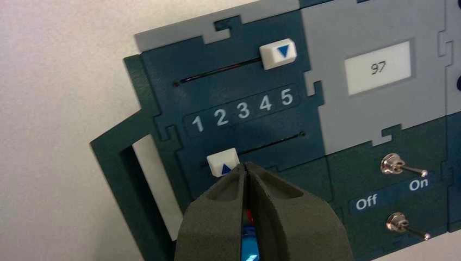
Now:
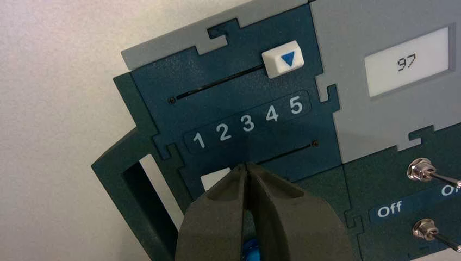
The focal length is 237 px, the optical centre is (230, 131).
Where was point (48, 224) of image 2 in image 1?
[20, 222]
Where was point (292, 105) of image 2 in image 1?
[283, 97]
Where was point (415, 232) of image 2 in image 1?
[388, 225]
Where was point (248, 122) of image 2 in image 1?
[244, 109]
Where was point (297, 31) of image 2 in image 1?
[290, 31]
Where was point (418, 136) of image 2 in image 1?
[389, 133]
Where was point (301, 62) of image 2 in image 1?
[294, 55]
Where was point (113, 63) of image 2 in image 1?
[113, 58]
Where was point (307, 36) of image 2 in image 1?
[298, 35]
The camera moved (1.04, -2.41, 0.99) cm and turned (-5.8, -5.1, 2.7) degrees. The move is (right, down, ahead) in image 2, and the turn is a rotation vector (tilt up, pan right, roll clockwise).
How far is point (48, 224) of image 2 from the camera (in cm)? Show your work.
Match in image 1: (20, 222)
Lens distortion: small
Without the rotation = (20, 222) rotated by (5.8, 5.1, -2.7) degrees = (64, 199)
Parallax in y = 199 − 224 = -25 px
Pixels from centre = 199 − 131 = 68 px
Depth = (focal length × move down − pixels from centre × move ahead) / parallax = (237 × (-2.41) − 68 × 0.99) / (-25) = (-571.17 − 67.32) / (-25) = -638.49 / (-25) = 25.5 cm
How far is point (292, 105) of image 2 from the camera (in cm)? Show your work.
Match in image 1: (283, 97)
Lens distortion: small
Without the rotation = (283, 97) rotated by (5.8, 5.1, -2.7) degrees = (305, 68)
Parallax in y = 68 − 105 = -37 px
Pixels from centre = 68 − 131 = -63 px
Depth = (focal length × move down − pixels from centre × move ahead) / parallax = (237 × (-2.41) − (-63) × 0.99) / (-37) = (-571.17 − (-62.37)) / (-37) = -508.8 / (-37) = 13.8 cm
